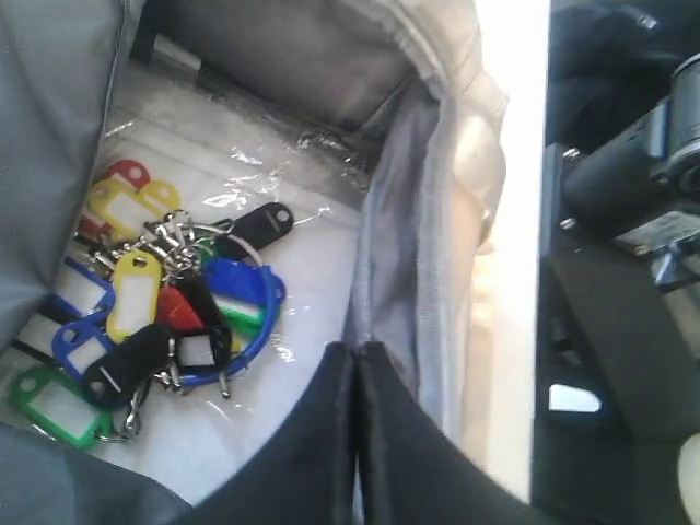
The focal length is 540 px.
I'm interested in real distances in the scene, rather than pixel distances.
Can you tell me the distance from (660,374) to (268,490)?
1.671ft

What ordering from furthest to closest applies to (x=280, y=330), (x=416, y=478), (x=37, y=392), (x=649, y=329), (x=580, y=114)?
1. (x=580, y=114)
2. (x=649, y=329)
3. (x=280, y=330)
4. (x=37, y=392)
5. (x=416, y=478)

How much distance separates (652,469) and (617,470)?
0.029 metres

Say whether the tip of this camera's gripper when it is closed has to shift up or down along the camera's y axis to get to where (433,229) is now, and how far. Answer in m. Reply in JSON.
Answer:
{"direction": "up", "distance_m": 0.036}

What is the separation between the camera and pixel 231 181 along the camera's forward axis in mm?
341

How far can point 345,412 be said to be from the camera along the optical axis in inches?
3.44

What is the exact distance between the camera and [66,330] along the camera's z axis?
0.258 meters

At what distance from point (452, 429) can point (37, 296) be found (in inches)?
7.57

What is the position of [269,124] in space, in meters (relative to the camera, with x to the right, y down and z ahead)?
(-0.054, -0.078, 0.370)

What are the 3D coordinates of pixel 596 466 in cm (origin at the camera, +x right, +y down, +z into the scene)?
(23.2, 21.4, 51.0)

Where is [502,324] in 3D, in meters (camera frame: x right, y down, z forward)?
(0.114, 0.064, 0.399)

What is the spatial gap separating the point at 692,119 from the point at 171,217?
325mm

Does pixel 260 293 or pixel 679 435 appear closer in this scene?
pixel 260 293

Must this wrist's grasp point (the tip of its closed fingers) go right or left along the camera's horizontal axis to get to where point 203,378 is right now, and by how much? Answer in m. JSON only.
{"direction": "left", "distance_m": 0.074}

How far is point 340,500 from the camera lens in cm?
6.3

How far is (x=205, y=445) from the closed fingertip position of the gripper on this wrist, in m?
0.176

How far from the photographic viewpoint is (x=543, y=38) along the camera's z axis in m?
0.552

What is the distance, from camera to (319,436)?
0.260 ft

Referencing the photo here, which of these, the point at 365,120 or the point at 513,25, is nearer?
the point at 365,120

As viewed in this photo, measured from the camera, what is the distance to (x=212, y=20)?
0.330 m

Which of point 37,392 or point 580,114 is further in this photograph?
point 580,114

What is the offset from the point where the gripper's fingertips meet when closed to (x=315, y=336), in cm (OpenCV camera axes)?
(-2.1, 2.4, 18.7)

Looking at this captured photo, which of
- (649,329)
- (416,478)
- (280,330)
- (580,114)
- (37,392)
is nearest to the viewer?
(416,478)

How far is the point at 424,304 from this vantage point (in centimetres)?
23.6

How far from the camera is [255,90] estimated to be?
36.8 centimetres

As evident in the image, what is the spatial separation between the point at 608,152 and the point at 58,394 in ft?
1.285

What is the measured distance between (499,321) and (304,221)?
6.62 inches
